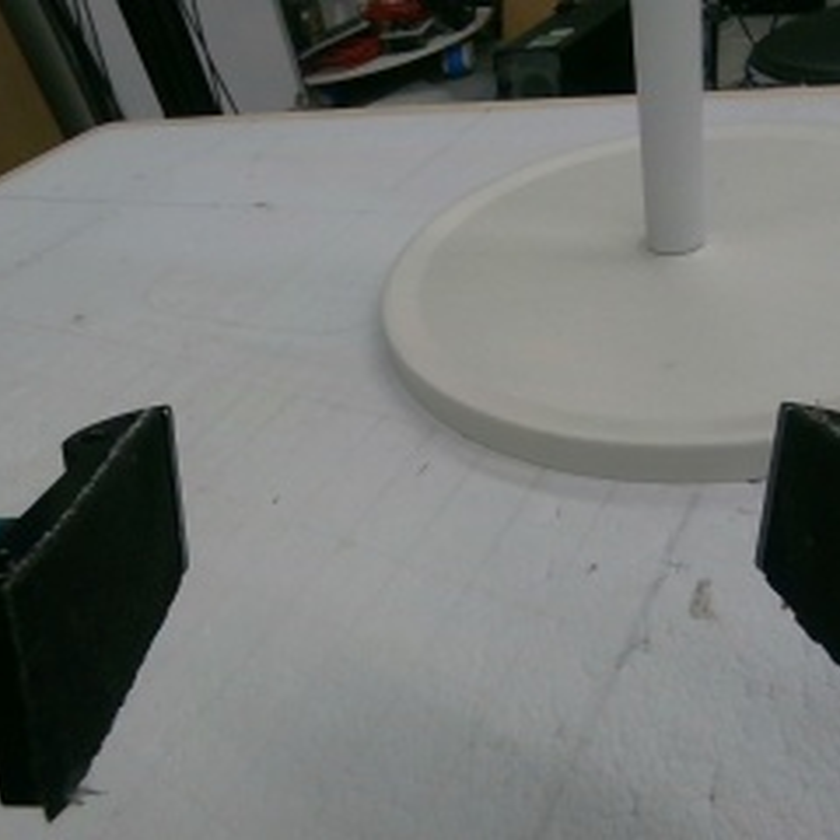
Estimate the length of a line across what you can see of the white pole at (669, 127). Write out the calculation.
Actual span ≈ 1.7 cm
Edge pixels: (640, 128), (700, 127)
Span in the image = √((700 - 640)² + (128 - 127)²) = 60 px
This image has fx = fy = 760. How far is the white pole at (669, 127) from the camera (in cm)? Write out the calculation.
Distance = focal length × actual span / span in the image = 760 × 1.7 / 60 = 21.5 cm
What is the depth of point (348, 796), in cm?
15.1
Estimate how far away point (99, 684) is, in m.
0.077
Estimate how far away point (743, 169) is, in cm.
28.8
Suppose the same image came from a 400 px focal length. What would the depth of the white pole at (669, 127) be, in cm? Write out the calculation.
Distance = focal length × actual span / span in the image = 400 × 1.7 / 60 = 11.3 cm
